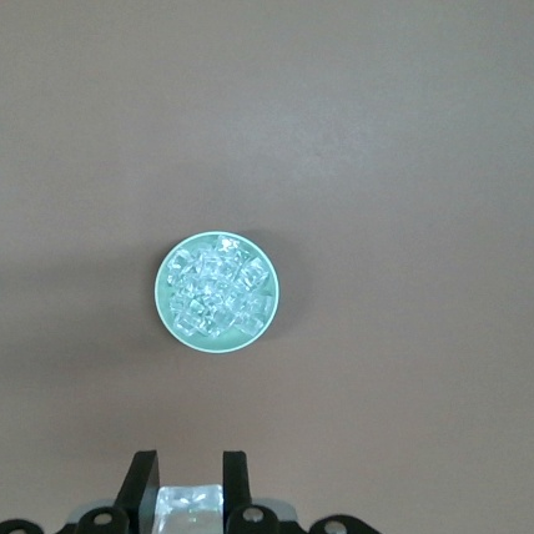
### Edge to edge, how wide is the round green bowl at (233, 339), in mm? A rough figure will do.
136mm

